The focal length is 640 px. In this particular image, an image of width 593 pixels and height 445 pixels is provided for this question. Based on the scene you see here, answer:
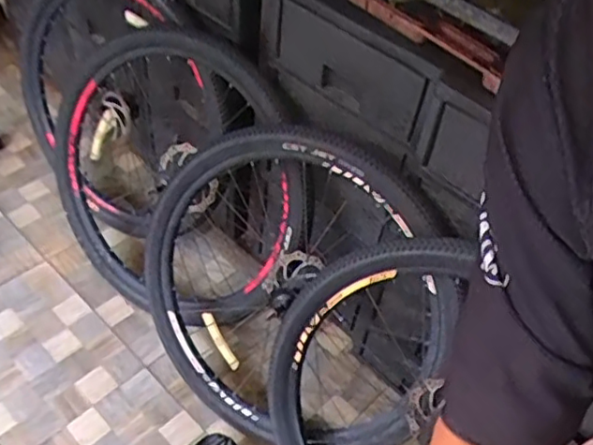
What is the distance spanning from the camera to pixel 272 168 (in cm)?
139.8

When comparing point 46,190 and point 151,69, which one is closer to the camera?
point 151,69

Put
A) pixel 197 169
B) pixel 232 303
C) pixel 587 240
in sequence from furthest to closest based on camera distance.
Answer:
pixel 232 303
pixel 197 169
pixel 587 240

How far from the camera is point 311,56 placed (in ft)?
3.613

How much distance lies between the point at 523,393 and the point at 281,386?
84.2 centimetres

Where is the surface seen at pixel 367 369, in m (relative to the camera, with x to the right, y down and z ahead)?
(0.159, 0.328, 1.434)

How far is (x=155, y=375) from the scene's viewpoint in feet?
4.619

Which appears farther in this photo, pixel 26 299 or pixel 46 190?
pixel 46 190

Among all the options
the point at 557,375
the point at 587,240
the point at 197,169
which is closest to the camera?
the point at 587,240

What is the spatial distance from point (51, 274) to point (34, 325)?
158 millimetres

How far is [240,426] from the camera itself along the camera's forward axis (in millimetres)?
1321

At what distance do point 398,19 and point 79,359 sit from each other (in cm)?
99.0

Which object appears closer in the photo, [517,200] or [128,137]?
[517,200]

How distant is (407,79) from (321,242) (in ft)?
1.062

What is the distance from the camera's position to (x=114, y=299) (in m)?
1.511

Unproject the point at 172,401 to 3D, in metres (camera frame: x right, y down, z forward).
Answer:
(-0.262, 0.379, 1.361)

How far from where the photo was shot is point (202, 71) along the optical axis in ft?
4.229

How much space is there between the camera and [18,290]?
59.52 inches

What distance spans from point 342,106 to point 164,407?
72.6cm

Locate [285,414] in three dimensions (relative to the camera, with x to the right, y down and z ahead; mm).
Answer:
(-21, 351, 1175)

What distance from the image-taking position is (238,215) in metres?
1.560

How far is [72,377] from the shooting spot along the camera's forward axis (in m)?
1.389

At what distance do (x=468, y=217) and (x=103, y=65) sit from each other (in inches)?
32.89
